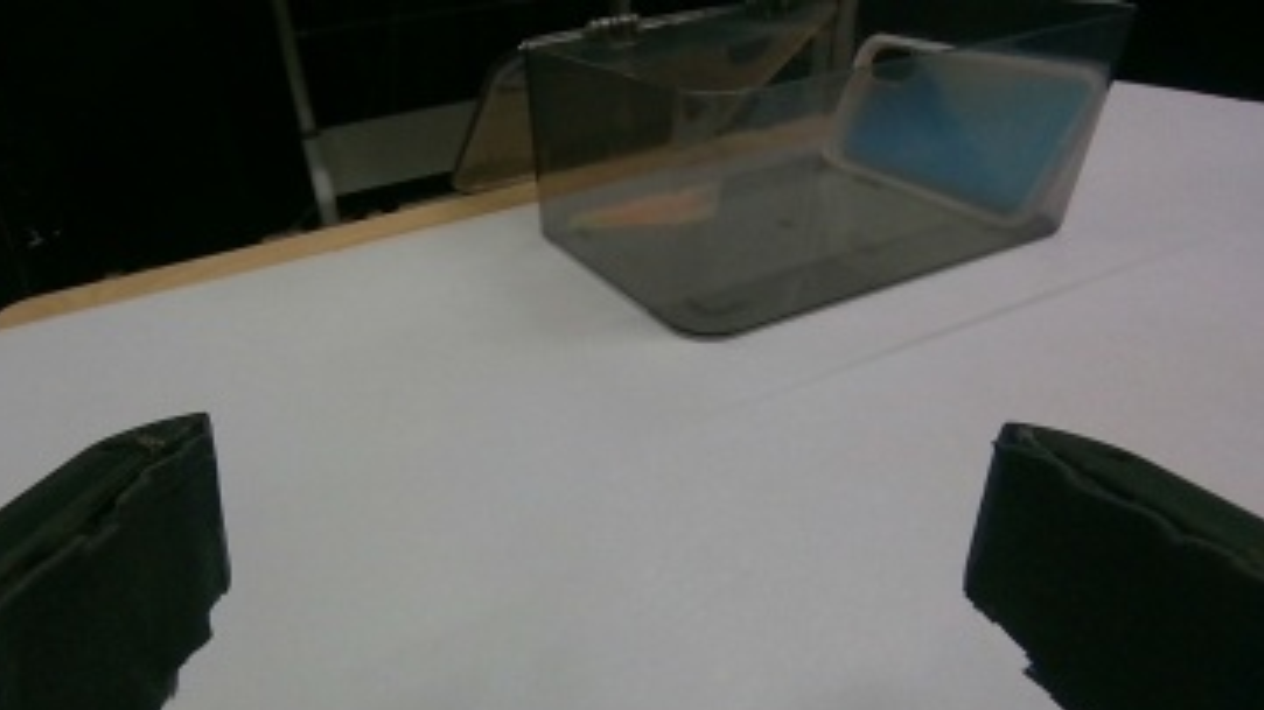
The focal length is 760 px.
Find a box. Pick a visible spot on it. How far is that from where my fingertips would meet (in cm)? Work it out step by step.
Where the fingertips would meet: at (590, 470), depth ≈ 11.4 cm
Box: at (807, 148), depth ≈ 28.4 cm
Forward = object depth - fingertip depth = 28.4 - 11.4 = 17.0 cm
Right of the fingertips ≈ 9.6 cm
Down from the fingertips ≈ -11.0 cm
Distance = sqrt(forward^2 + right^2 + down^2) = sqrt(17.0^2 + 9.6^2 + (-11.0)^2) = 22.4 cm
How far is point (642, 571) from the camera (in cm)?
21.8
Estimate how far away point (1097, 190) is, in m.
0.417
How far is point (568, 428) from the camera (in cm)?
27.9
